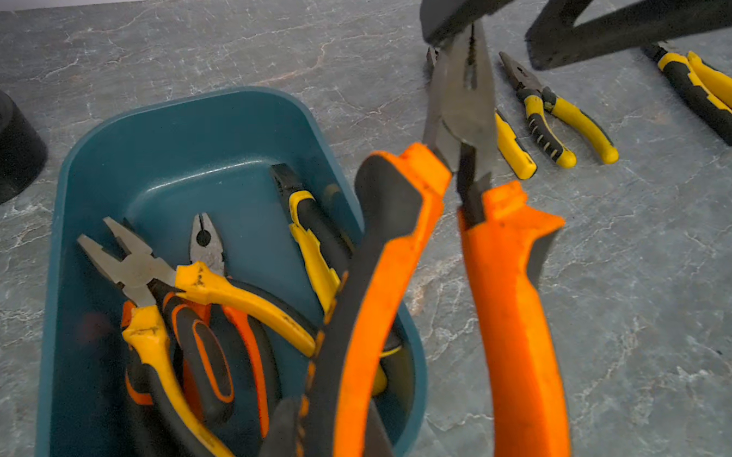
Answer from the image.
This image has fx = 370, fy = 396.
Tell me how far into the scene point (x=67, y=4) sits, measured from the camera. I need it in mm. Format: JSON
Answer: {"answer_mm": 422}
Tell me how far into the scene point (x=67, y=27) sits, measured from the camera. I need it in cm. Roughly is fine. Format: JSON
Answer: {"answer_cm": 39}
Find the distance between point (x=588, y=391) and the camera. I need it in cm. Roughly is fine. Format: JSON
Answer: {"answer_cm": 24}
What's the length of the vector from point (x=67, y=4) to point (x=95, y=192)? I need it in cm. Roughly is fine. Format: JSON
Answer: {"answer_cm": 39}
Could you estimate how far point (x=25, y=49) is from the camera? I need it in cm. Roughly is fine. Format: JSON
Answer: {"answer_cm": 36}
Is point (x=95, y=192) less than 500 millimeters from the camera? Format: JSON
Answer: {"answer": true}
